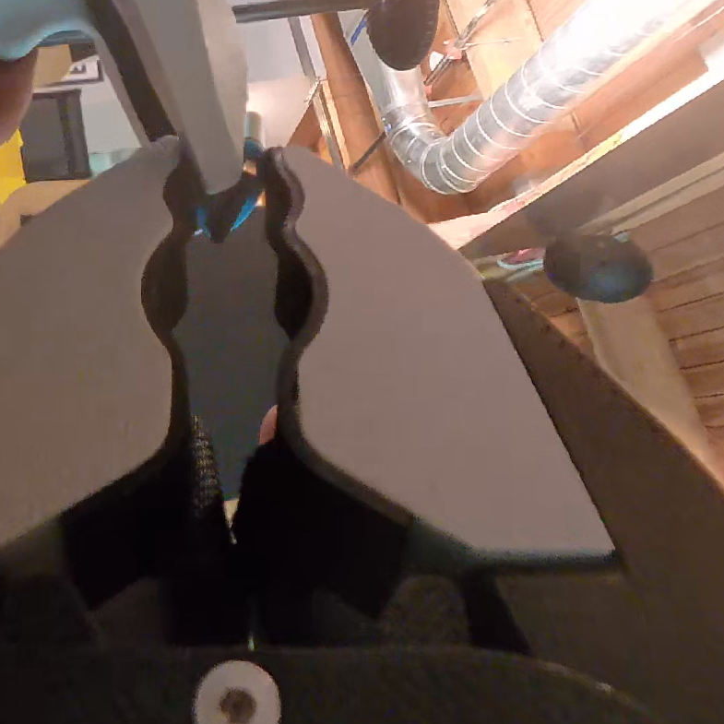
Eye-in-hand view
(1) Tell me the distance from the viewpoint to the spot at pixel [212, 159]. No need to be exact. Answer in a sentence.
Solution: From where the picture was taken, the spot at pixel [212, 159] is about 112 mm away.
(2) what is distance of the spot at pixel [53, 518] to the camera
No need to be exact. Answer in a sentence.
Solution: The spot at pixel [53, 518] is at a depth of 67 mm.
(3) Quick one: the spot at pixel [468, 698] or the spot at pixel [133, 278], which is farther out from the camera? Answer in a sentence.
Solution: Of the spot at pixel [133, 278] and the spot at pixel [468, 698], the camera is farther from the spot at pixel [133, 278].
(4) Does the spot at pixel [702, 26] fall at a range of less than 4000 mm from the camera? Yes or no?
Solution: yes
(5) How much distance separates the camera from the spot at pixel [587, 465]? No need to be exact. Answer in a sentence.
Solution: In this image, the depth of the spot at pixel [587, 465] is roughly 80 mm.
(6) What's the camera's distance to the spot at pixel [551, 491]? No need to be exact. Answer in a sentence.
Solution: The distance between the lens and the spot at pixel [551, 491] is 77 mm.
